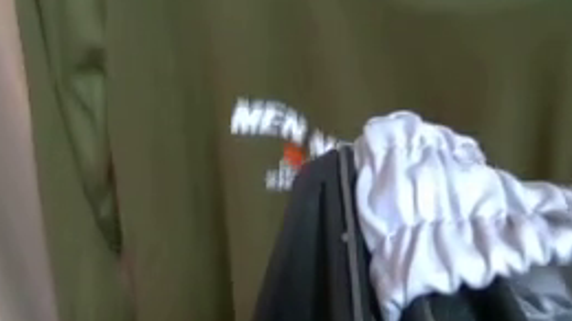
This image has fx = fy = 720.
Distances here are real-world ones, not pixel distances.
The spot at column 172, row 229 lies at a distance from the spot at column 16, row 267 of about one hundred fifty-seven millimetres.
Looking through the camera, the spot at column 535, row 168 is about four hundred thirty-five millimetres away.
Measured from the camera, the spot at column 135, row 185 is five hundred seventy-five millimetres away.
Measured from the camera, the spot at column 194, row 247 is five hundred ninety-one millimetres away.
